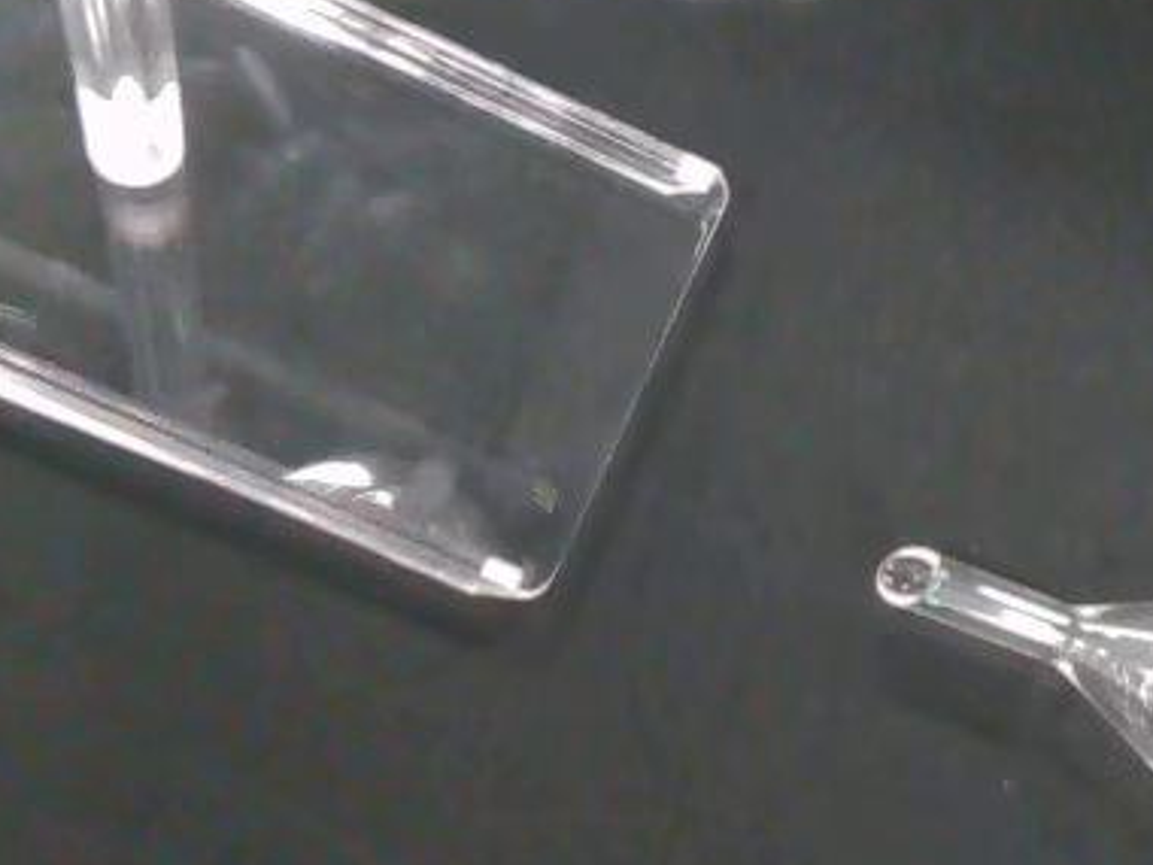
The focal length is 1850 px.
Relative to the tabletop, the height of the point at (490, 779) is 0 centimeters.
